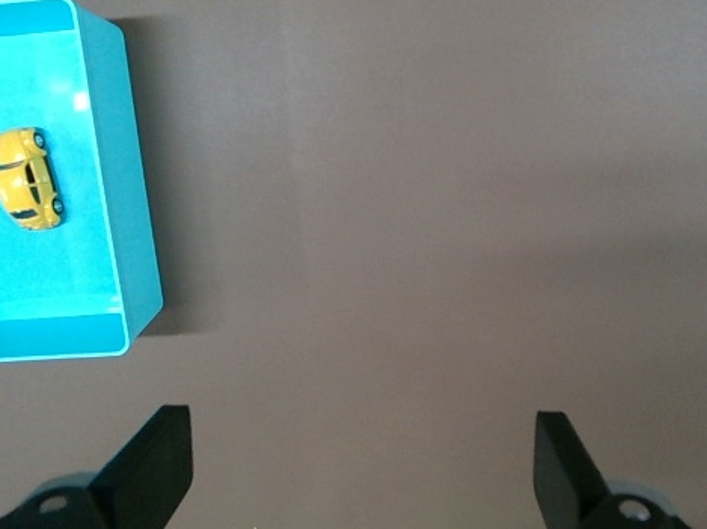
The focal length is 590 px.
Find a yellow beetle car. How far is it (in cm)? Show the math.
Pixel: (27, 178)
Edges: (10, 132), (36, 229)
Span in pixels = √((36 - 10)² + (229 - 132)²) = 100 px
Actual span ≈ 10.1 cm
Depth = focal length · actual span / span in pixels = 590 · 10.1 / 100 = 59.6 cm
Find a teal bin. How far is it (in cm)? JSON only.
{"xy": [125, 187], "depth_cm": 56.1}
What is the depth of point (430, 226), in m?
0.61
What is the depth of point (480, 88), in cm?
58.7
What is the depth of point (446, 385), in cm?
64.3
